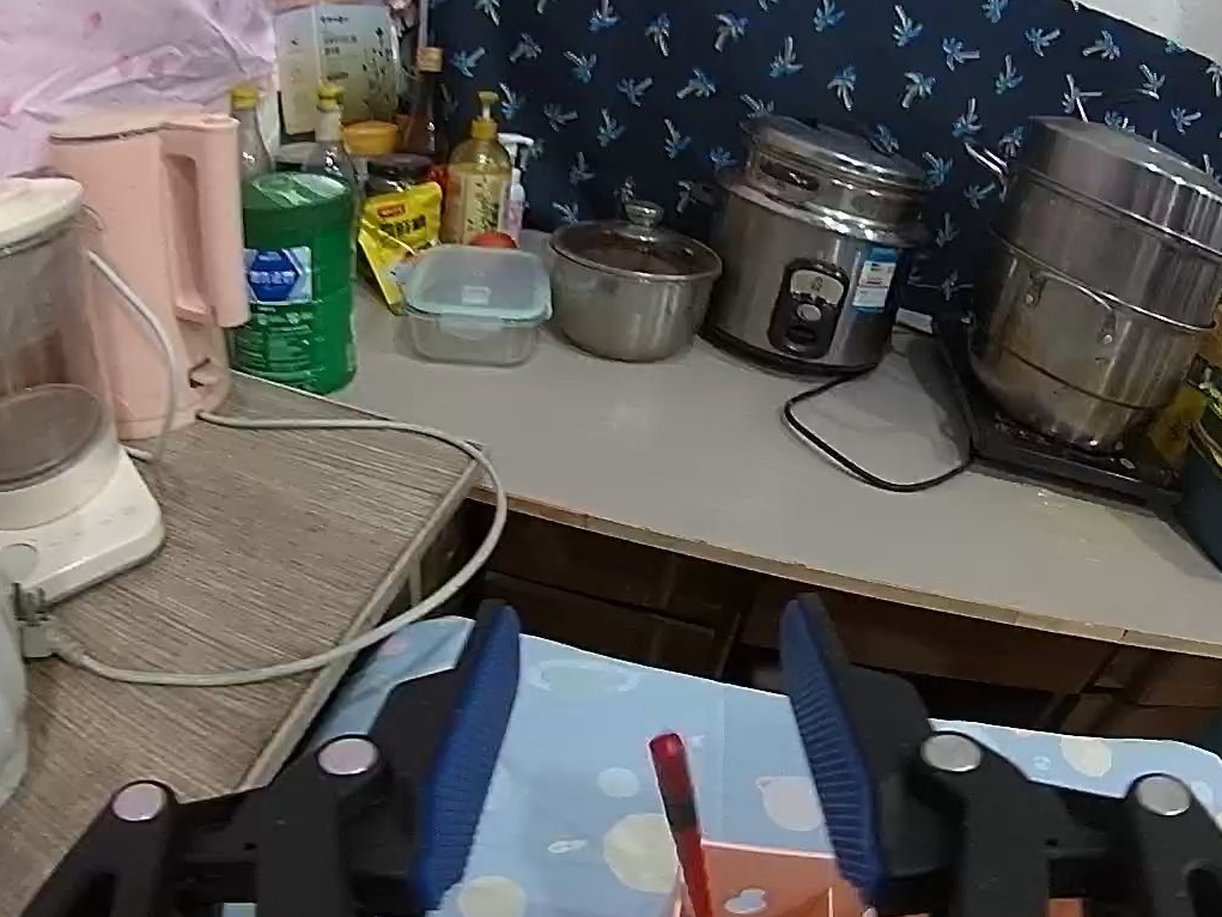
- Because of the rice cooker, which side of the frame is the safe lane, right or left?
- left
- To centre the rice cooker in the next shot, should the wrist yaw right or left?
- right
